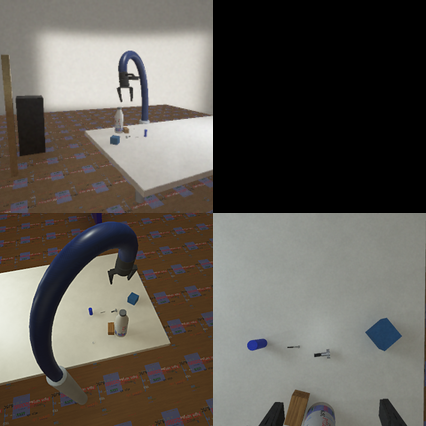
How far is the bolt at pixel (323, 354) from me, looking through this camera, in cm? Leave out the unit.

36.1

Along the viewing direction, how far away is the spot at (254, 294), in cm? Leave out the unit.

39.1

In this picture, how far from the camera is the cylinder at pixel (256, 344), in cm? Leave out the unit.

33.5

Which object has the greater depth, the spot at (217, 269) or the block at pixel (383, 334)?

spot at (217, 269)

If you stretched a string from the spot at (217, 269) straight to the bolt at pixel (323, 354), how long would it be, in cm? Leave out the unit.

28.3

How far away does the spot at (329, 248) sit from the point where this was shot, in cm? Leave out the unit.

38.6

Along the viewing direction, how far away is the spot at (329, 392), in cm? Leave out the unit.

36.9

